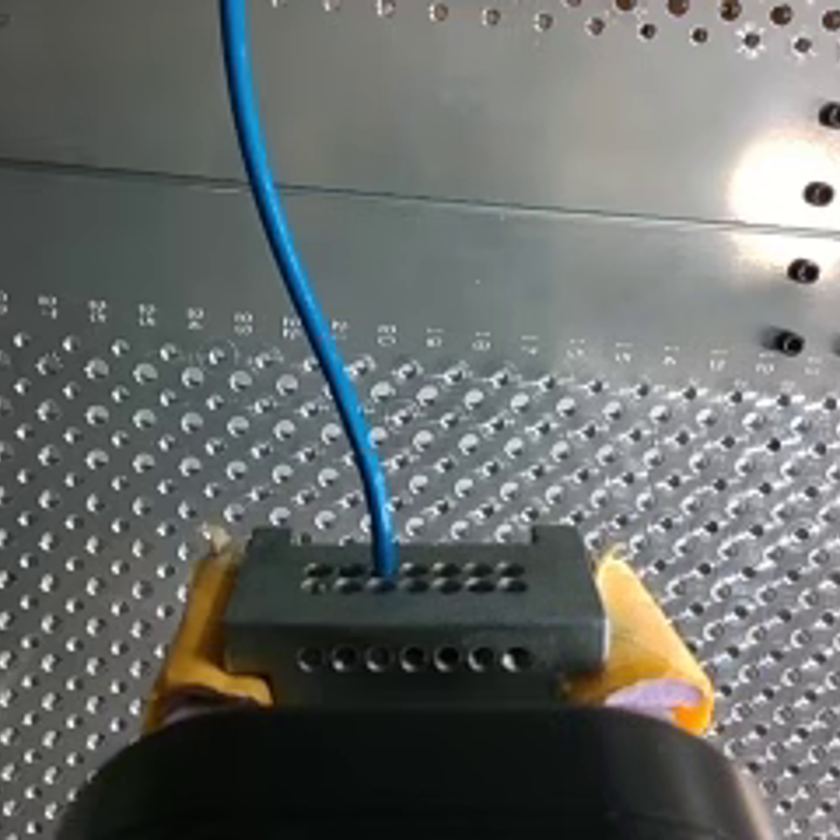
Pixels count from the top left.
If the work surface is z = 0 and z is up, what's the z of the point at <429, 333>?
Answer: Its height is 0.0 centimeters.
